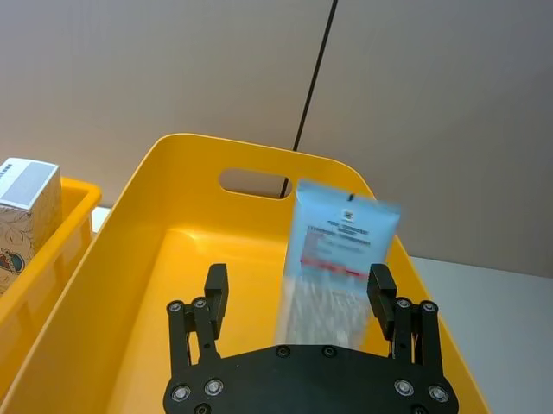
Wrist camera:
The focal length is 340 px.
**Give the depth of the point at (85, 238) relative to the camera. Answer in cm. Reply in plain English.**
29.5 centimeters.

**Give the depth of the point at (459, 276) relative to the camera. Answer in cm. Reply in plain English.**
44.1 centimeters.

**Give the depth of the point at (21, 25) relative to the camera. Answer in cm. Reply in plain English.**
29.1 centimeters.

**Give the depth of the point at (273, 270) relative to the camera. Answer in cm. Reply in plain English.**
37.8 centimeters.

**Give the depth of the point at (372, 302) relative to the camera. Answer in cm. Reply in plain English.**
16.0 centimeters.

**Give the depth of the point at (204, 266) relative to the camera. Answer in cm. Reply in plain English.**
35.8 centimeters.

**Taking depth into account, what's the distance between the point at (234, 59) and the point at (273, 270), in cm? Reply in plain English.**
It comes to 22.0 centimeters.

